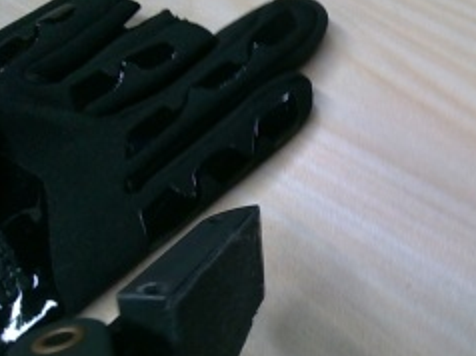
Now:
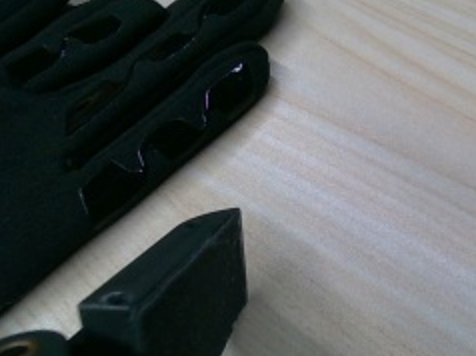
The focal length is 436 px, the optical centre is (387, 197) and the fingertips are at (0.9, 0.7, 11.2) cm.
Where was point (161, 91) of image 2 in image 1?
[213, 117]
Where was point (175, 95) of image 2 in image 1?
[226, 122]
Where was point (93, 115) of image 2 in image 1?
[151, 139]
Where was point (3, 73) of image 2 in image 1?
[65, 95]
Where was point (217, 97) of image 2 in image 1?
[265, 125]
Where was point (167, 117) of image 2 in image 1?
[219, 143]
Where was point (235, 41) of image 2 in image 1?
[281, 70]
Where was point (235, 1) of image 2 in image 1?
[282, 31]
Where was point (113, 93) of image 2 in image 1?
[169, 118]
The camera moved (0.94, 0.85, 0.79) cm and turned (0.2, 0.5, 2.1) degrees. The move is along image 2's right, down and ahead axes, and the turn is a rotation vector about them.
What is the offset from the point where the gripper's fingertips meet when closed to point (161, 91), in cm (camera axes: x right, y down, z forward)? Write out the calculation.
In image 1: (213, 117)
Lens distortion: small
With the camera's turn undone = (213, 117) rotated by (-0.2, -0.5, -2.1) degrees = (206, 125)
Parallax in x = 206 - 161 = 45 px
Pixels from centre = 206 - 387 = -181 px
Depth = (focal length × move right - pixels from centre × move ahead) / parallax = (436 × 0.94 - (-181) × 0.79) / 45 = (409.84 - (-142.99)) / 45 = 552.83 / 45 = 12.3 cm
Right of the camera = (x - centre x) × depth / focal length = (161 - 387) × 12.3 / 436 = -6.4 cm
Down from the camera = (y - centre y) × depth / focal length = (91 - 197) × 12.3 / 436 = -3.0 cm
From the fingertips = (right, down, depth) - fingertips = (-6.4, -3.0, 12.3) - (0.9, 0.7, 11.2) = (-7.3, -3.7, 1.1) cm
Would the fingertips close on that exact spot? no
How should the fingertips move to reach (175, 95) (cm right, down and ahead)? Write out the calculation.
In image 1: (226, 122)
Lens distortion: small
With the camera's turn undone = (226, 122) rotated by (-0.2, -0.5, -2.1) degrees = (219, 129)
Parallax in x = 219 - 175 = 44 px
Pixels from centre = 219 - 387 = -168 px
Depth = (focal length × move right - pixels from centre × move ahead) / parallax = (436 × 0.94 - (-168) × 0.79) / 44 = (409.84 - (-132.72)) / 44 = 542.56 / 44 = 12.3 cm
Right of the camera = (x - centre x) × depth / focal length = (175 - 387) × 12.3 / 436 = -6.0 cm
Down from the camera = (y - centre y) × depth / focal length = (95 - 197) × 12.3 / 436 = -2.9 cm
From the fingertips = (right, down, depth) - fingertips = (-6.0, -2.9, 12.3) - (0.9, 0.7, 11.2) = (-6.9, -3.6, 1.1) cm
Would the fingertips close on that exact spot? no
